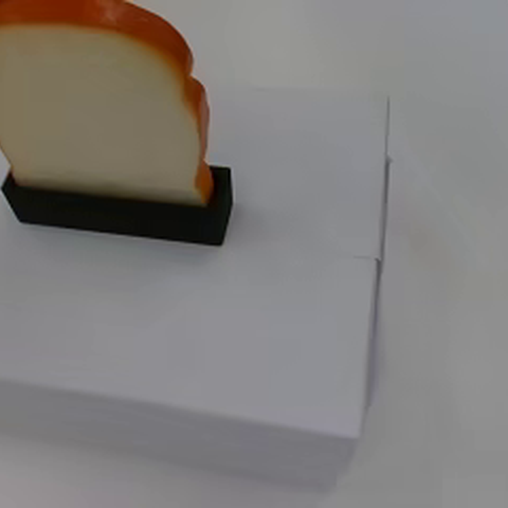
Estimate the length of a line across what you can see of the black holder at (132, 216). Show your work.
Physical size ≈ 12.0 cm
Edges: (11, 206), (231, 206)
Size in pixels = 231 − 11 = 220 px
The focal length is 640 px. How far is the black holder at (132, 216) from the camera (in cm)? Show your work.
Depth = focal length × physical size ÷ size in pixels = 640 × 12.0 ÷ 220 = 34.9 cm
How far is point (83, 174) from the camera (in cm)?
32.8
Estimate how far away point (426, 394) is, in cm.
40.5
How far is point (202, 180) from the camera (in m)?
0.317
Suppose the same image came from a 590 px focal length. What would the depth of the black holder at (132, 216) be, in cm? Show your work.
Depth = focal length × physical size ÷ size in pixels = 590 × 12.0 ÷ 220 = 32.2 cm
